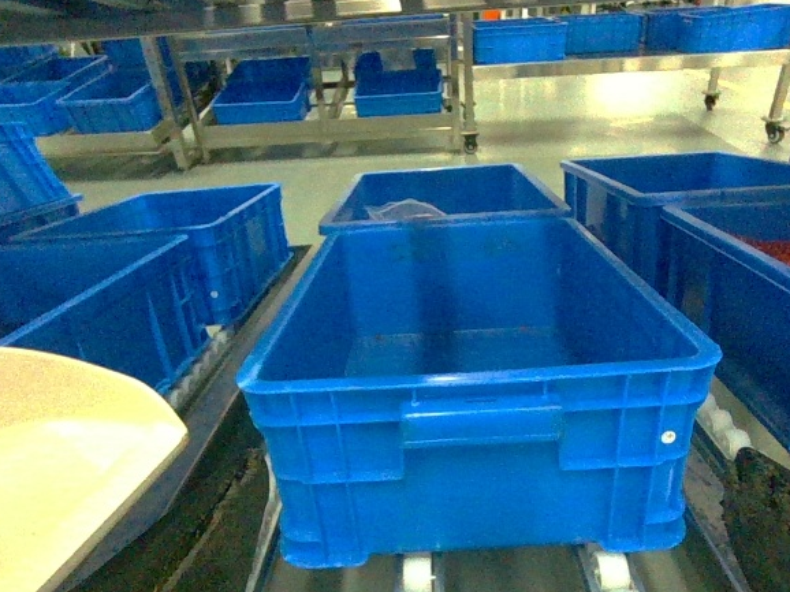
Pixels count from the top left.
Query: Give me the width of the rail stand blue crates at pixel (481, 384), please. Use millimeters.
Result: 297 mm.
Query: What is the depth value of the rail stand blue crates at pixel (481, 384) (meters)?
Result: 0.343 m.
